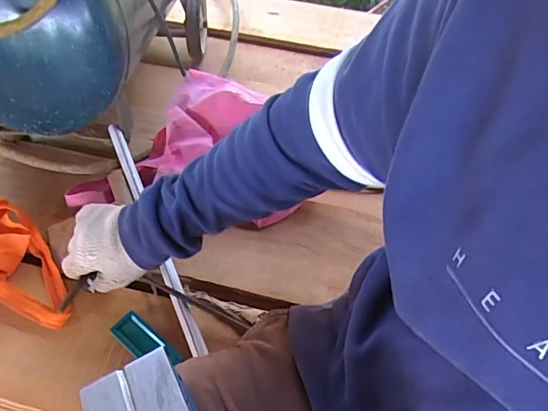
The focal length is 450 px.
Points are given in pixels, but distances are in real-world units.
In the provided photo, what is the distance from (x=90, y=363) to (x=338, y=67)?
0.447 meters

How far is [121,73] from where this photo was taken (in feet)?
2.098

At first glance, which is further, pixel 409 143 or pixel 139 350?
pixel 139 350

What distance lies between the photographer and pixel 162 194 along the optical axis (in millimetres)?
493

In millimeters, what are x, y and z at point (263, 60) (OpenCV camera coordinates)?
(-33, -342, 1126)

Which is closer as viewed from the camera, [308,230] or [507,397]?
[507,397]

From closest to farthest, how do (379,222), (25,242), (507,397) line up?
(507,397), (25,242), (379,222)

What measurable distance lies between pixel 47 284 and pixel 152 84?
1.928 ft

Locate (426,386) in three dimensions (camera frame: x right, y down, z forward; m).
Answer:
(0.092, 0.112, 0.281)

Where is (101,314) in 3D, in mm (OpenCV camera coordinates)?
(-234, 148, 574)

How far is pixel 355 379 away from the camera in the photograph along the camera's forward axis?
326mm

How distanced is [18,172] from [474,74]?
70.7cm

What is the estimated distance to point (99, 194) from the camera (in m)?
0.683

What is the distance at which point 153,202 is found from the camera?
19.75 inches

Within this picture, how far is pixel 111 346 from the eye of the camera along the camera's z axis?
55.1 centimetres

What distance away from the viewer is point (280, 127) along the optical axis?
43.5 centimetres

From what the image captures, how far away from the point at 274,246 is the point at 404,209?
0.393 metres

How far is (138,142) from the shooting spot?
80.6cm

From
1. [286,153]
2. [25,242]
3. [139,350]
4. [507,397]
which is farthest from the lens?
[25,242]

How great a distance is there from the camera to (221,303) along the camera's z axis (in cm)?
59.6

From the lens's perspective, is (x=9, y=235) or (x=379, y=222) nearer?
(x=9, y=235)

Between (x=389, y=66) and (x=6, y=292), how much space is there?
1.755 ft

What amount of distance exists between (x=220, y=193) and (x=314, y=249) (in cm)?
24.6
